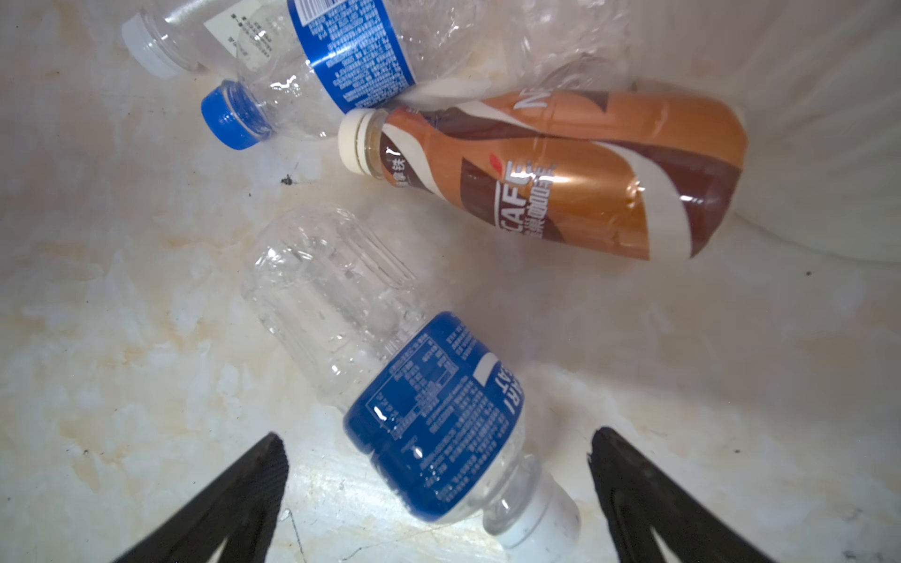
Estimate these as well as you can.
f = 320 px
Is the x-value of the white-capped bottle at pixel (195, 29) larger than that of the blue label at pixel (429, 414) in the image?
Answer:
no
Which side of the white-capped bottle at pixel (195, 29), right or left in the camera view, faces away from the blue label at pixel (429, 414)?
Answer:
left
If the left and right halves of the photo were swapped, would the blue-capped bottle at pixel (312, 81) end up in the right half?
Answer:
yes
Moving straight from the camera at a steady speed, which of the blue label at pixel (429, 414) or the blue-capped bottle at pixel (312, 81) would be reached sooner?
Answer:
the blue label
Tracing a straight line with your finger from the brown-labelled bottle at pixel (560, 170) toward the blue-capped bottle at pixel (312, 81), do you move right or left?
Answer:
left
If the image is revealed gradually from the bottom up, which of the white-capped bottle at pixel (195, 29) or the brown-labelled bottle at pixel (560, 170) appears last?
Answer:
the white-capped bottle
